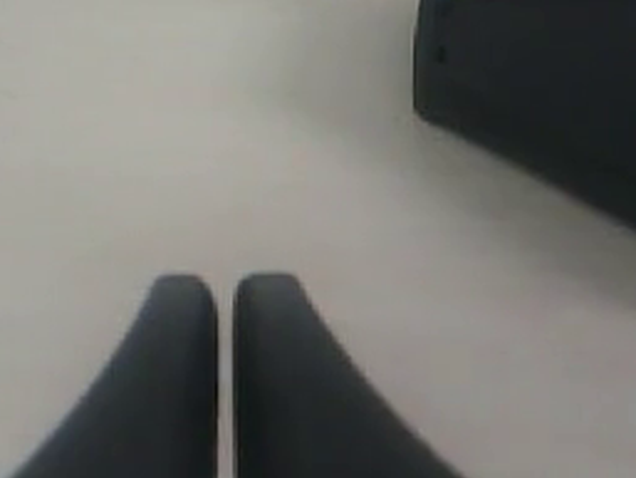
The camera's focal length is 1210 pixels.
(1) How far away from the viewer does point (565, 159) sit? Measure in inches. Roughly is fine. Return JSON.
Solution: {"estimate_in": 19}
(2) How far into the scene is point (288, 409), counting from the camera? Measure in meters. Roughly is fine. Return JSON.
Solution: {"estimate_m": 0.09}
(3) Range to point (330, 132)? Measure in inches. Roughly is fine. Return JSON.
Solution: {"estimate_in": 21}
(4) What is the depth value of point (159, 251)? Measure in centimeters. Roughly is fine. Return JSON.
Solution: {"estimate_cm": 46}
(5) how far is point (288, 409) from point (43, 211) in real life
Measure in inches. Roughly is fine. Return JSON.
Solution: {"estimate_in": 16}
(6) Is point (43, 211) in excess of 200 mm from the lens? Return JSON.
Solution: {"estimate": true}
